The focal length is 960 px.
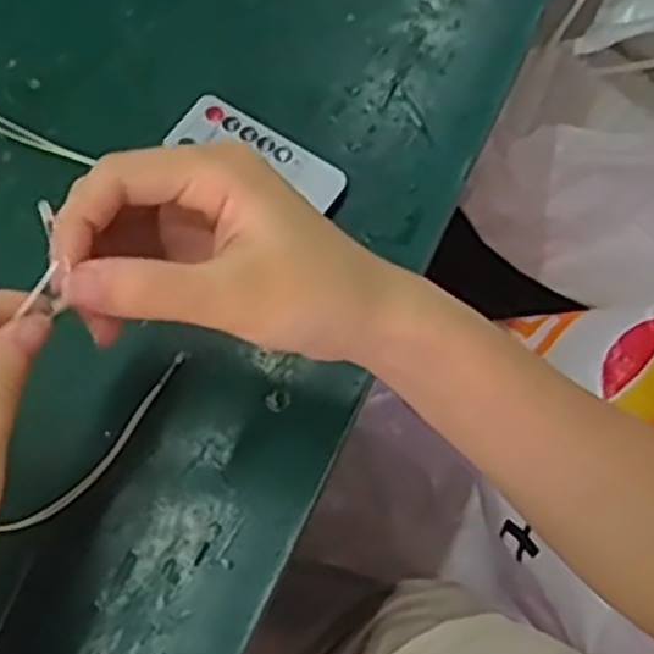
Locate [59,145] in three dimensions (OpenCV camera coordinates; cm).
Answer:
(-12.7, -8.6, 45.2)

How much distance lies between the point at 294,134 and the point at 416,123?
60 millimetres

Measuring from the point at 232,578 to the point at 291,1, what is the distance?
0.295 m

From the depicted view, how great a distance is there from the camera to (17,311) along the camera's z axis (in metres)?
0.287

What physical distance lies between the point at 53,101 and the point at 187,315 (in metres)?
0.214

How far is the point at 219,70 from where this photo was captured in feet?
1.551

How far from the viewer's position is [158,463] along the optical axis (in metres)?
0.395

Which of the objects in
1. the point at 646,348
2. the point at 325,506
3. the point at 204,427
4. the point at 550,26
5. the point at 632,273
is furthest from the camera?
the point at 325,506

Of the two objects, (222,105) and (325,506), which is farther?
(325,506)

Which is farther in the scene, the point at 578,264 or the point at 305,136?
the point at 578,264

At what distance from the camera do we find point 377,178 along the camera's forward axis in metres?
0.458

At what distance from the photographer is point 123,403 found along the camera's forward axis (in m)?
0.407

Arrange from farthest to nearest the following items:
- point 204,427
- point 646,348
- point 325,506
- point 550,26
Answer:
point 325,506 > point 646,348 > point 550,26 > point 204,427

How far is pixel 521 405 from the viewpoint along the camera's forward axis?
0.352 meters

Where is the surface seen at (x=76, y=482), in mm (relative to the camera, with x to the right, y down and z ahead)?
(-104, 64, 391)

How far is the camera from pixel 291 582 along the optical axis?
0.648 m

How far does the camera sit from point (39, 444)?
40.5cm

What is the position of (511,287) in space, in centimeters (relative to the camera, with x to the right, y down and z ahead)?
(15.8, -3.4, 83.7)

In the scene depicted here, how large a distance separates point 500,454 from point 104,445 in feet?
0.534

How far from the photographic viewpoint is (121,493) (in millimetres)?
392

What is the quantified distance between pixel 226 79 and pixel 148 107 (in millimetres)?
41

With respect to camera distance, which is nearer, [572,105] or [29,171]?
[29,171]

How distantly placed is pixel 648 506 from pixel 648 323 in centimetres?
35.7
